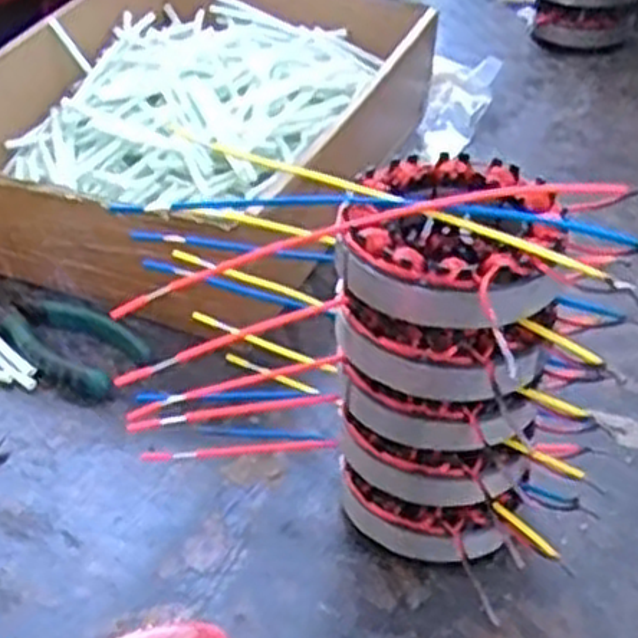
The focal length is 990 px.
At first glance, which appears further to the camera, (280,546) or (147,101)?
(147,101)

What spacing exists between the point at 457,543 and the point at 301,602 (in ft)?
0.24

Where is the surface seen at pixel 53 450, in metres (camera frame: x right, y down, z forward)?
(-0.137, 0.068, 0.502)

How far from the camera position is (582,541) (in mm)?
465

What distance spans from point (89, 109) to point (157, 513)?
320 millimetres

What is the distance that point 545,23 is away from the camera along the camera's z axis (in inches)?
35.04

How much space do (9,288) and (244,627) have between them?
278 millimetres

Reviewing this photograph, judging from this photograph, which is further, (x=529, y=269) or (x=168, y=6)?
(x=168, y=6)

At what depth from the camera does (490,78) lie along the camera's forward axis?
827 mm

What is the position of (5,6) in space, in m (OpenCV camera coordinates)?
(-0.309, -0.307, 0.983)

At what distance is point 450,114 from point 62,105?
0.30 m

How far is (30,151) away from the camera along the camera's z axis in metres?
0.66

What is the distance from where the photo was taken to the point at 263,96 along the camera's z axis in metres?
0.68

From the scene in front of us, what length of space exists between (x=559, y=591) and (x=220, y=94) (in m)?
0.40

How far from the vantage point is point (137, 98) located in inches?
26.86

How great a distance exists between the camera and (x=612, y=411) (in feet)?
1.78

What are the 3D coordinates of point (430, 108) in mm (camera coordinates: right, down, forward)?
(84, -160, 783)

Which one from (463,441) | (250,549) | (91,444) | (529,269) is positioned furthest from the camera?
(91,444)

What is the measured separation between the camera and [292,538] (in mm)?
464

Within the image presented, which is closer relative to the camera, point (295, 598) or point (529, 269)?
point (529, 269)

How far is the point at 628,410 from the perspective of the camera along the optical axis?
1.773 ft

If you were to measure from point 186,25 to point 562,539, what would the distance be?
0.49 m

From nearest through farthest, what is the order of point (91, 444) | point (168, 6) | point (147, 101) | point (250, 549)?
1. point (250, 549)
2. point (91, 444)
3. point (147, 101)
4. point (168, 6)
